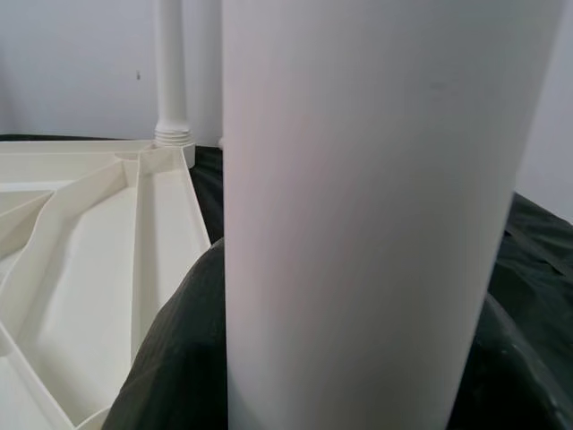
[request] What's the range from the camera to point (x=70, y=371)?
[reply] ~7.0 in.
[request] What's the range from the camera to point (x=51, y=244)?
[reply] ~10.9 in.
[request] What's the range from the camera to point (x=86, y=388)?
[reply] ~6.6 in.
